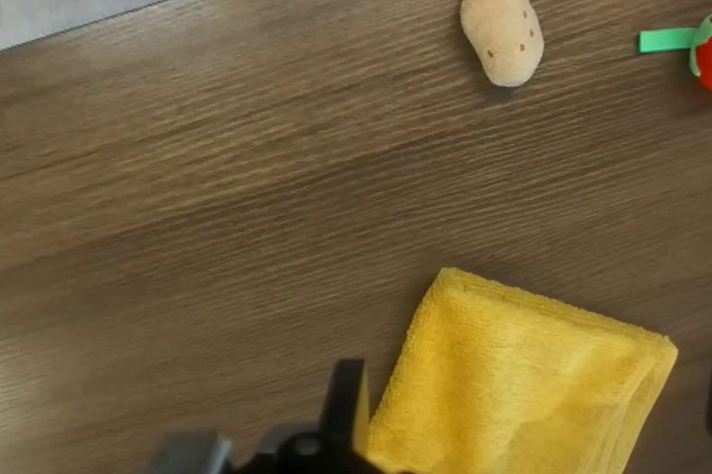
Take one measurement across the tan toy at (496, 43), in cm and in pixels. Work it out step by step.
True size ≈ 3.9 cm
Endpoints: (470, 43), (544, 43)
Apparent size = 544 − 470 = 74 px
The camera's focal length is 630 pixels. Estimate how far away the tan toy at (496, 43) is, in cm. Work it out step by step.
Distance = focal length × true size ÷ apparent size = 630 × 3.9 ÷ 74 = 33.2 cm
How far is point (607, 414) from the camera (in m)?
0.426
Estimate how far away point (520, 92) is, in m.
0.368
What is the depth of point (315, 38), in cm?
34.6
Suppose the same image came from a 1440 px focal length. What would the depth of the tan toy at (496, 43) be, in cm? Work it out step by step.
Distance = focal length × true size ÷ apparent size = 1440 × 3.9 ÷ 74 = 75.9 cm
